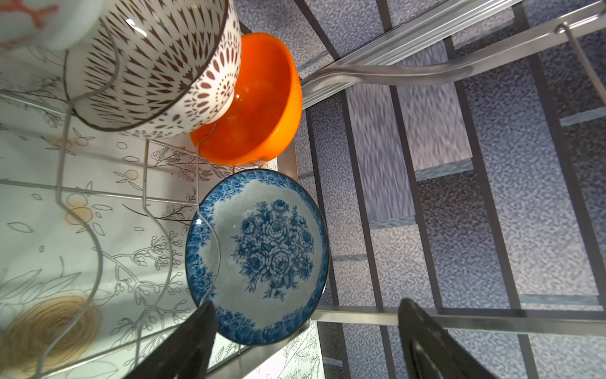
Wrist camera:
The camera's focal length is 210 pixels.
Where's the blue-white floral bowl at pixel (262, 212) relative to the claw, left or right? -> left
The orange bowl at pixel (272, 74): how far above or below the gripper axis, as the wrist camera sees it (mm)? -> up: 90
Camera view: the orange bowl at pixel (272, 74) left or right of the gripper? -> left
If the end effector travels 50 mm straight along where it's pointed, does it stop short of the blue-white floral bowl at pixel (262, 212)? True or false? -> true
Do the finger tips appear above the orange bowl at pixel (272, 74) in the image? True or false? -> false
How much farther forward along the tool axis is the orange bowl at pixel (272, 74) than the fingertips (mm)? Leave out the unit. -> 150
